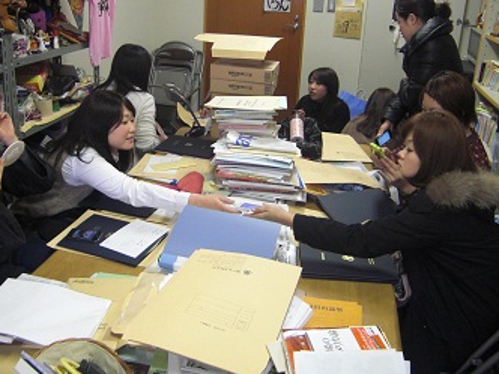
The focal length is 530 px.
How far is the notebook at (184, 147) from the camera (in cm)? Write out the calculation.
Opposite edges: (155, 147), (213, 155)
Physical size ≈ 29.0 cm
Apparent size = √((213 - 155)² + (155 - 147)²) = 59 px
Distance from the camera = focal length × physical size / apparent size = 530 × 29.0 / 59 = 260.5 cm
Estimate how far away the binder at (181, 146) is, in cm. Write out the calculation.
Opposite edges: (155, 147), (213, 155)
Physical size ≈ 29.0 cm
Apparent size = √((213 - 155)² + (155 - 147)²) = 59 px
Distance from the camera = focal length × physical size / apparent size = 530 × 29.0 / 59 = 260.5 cm
